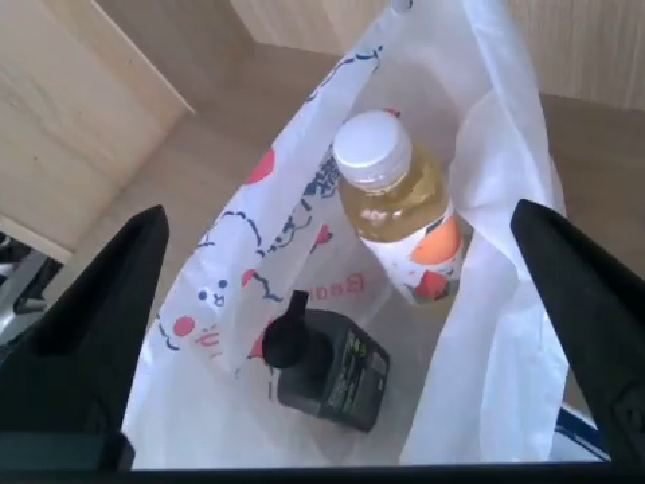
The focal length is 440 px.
[request] From the middle of the image, which direction, right or left, should a sideways sweep go so that it meets the white shopping bag at [437, 67] on its way to the border?
[reply] right
[request] To reach the white shopping bag at [437, 67] from the image centre, should the gripper move towards or away from the image's left edge?
[reply] away from
